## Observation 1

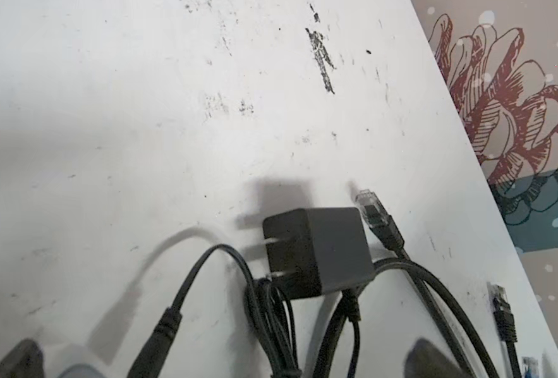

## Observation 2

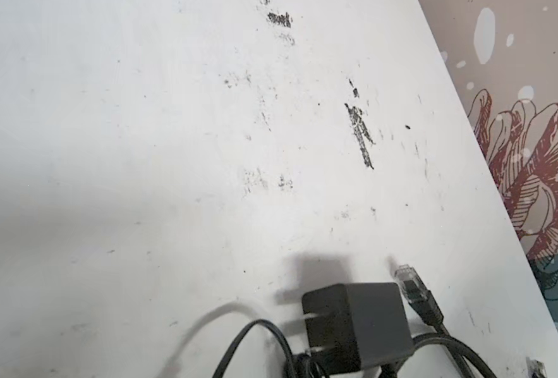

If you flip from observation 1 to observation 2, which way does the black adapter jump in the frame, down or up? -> down
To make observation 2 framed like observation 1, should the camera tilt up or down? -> down
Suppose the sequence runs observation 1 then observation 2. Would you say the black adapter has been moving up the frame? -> no
